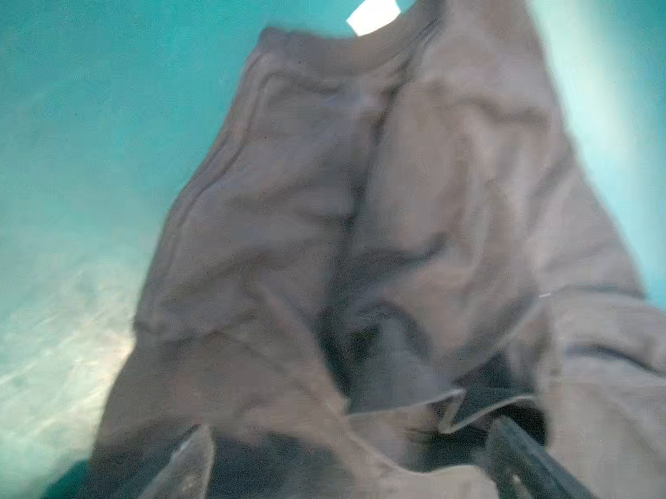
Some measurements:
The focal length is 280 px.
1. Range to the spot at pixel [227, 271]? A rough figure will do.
15 centimeters
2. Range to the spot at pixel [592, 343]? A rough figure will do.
23 centimeters
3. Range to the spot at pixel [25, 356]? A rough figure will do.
12 centimeters
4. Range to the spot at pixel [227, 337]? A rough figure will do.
14 centimeters
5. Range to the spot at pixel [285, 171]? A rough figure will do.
16 centimeters
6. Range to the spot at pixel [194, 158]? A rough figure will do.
14 centimeters
